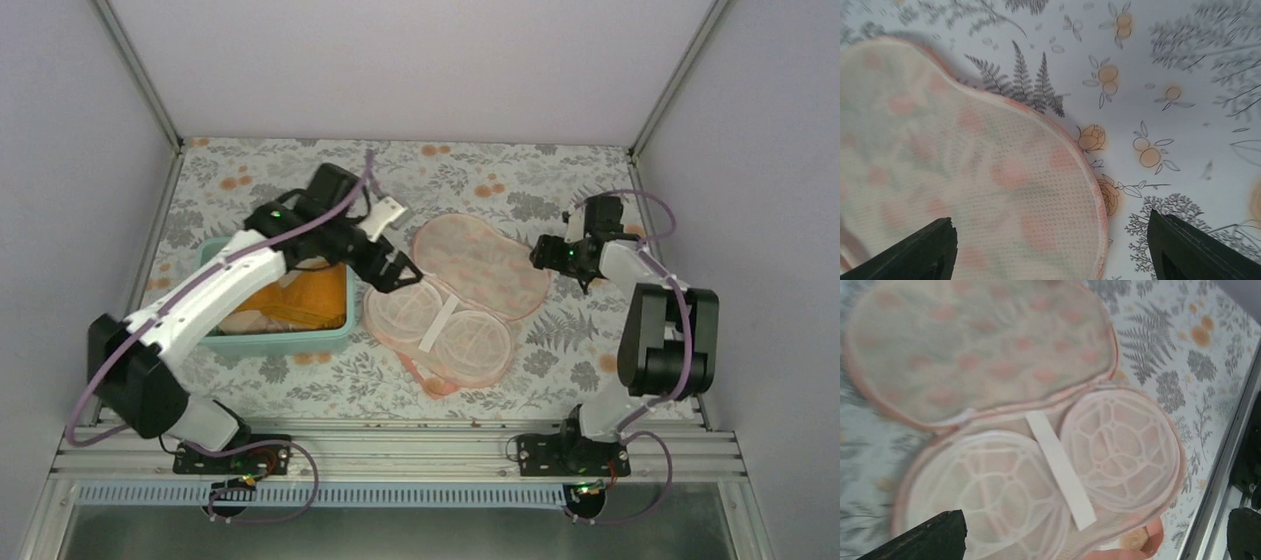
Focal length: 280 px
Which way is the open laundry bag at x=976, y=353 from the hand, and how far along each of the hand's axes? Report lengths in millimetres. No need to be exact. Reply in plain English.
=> The three-part move needed to put the fingertips on the open laundry bag at x=976, y=353 is 137 mm to the left, 8 mm up and 257 mm forward.
